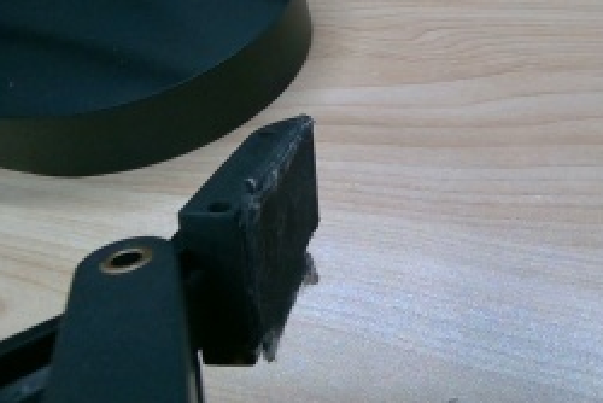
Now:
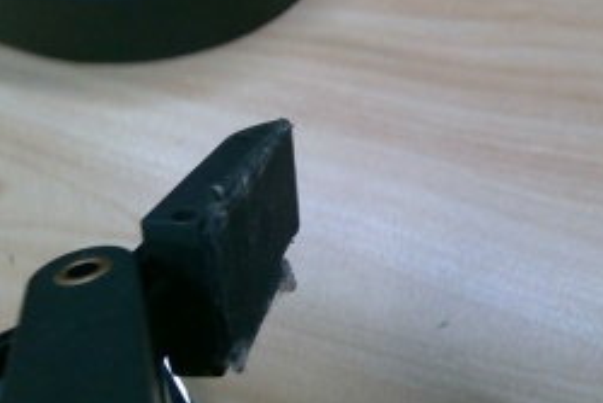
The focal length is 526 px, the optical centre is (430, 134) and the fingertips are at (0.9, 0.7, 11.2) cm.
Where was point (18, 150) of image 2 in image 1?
[20, 269]
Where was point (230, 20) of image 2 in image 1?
[222, 114]
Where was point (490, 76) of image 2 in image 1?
[482, 131]
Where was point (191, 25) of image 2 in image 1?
[183, 123]
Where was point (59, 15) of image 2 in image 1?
[55, 132]
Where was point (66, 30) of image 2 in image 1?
[64, 145]
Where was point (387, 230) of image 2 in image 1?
[385, 304]
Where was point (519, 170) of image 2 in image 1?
[520, 223]
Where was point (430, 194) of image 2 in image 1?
[428, 261]
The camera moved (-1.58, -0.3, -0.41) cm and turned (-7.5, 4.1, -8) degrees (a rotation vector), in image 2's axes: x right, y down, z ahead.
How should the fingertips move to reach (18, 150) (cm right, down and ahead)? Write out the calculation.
Same point in image 1: (20, 269)
Lens distortion: small
Corrected for the turn = (20, 269) rotated by (7.5, -4.1, 8) degrees = (-47, 141)
Shift in x = -47 - 18 = -65 px
Pixels from centre = -47 - 430 = -477 px
Depth = (focal length * move right - pixels from centre * move ahead) / shift = (526 * (-1.58) - (-477) * (-0.41)) / (-65) = (-831.08 - 195.57) / (-65) = -1026.65 / (-65) = 15.8 cm
Right of the camera = (x - centre x) * depth / focal length = (18 - 430) * 15.8 / 526 = -12.4 cm
Down from the camera = (y - centre y) * depth / focal length = (150 - 134) * 15.8 / 526 = 0.5 cm
Offset = (right, down, depth) - fingertips = (-12.4, 0.5, 15.8) - (0.9, 0.7, 11.2) = (-13.3, -0.2, 4.6) cm
Is that point where the fingertips would close? no
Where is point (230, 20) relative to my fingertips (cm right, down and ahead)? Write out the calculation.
Same point in image 1: (222, 114)
Lens distortion: small
Corrected for the turn = (222, 114) rotated by (7.5, -4.1, 8) degrees = (183, 10)
Shift in x = 183 - 230 = -47 px
Pixels from centre = 183 - 430 = -247 px
Depth = (focal length * move right - pixels from centre * move ahead) / shift = (526 * (-1.58) - (-247) * (-0.41)) / (-47) = (-831.08 - 101.27) / (-47) = -932.35 / (-47) = 19.8 cm
Right of the camera = (x - centre x) * depth / focal length = (230 - 430) * 19.8 / 526 = -7.5 cm
Down from the camera = (y - centre y) * depth / focal length = (20 - 134) * 19.8 / 526 = -4.3 cm
Offset = (right, down, depth) - fingertips = (-7.5, -4.3, 19.8) - (0.9, 0.7, 11.2) = (-8.4, -5.0, 8.6) cm
Is that point where the fingertips would close? no
